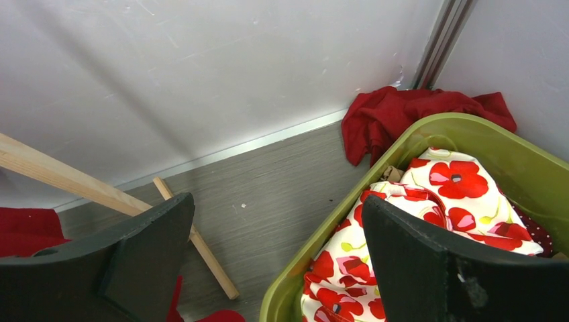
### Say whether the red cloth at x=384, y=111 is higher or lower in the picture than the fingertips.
higher

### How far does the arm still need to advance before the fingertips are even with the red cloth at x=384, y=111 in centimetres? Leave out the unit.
31.2

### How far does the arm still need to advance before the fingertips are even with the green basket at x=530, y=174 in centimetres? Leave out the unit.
13.6

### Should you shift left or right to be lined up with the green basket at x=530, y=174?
right

